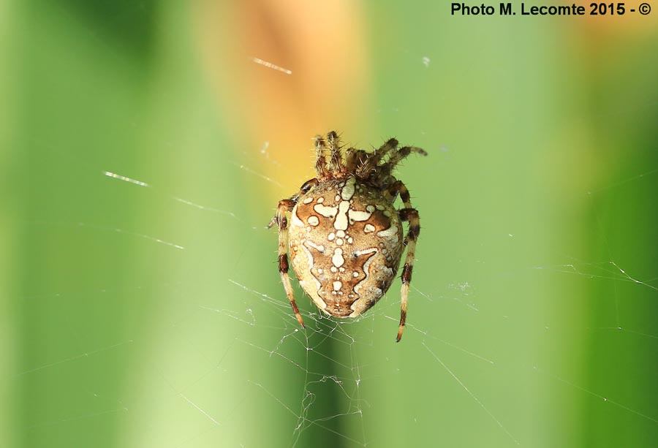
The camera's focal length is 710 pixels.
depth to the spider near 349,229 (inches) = 2.3
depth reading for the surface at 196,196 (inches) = 2.5
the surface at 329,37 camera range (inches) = 2.7
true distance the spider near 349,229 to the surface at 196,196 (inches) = 0.6
